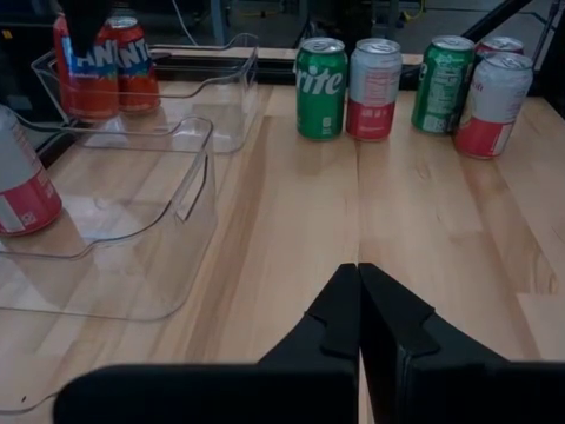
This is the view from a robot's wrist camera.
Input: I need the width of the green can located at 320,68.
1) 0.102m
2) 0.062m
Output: 2
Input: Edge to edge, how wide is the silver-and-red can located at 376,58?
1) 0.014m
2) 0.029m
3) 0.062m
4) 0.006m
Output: 3
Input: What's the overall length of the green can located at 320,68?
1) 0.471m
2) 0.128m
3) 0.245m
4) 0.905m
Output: 2
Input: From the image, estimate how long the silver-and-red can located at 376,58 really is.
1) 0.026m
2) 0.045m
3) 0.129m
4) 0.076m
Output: 3
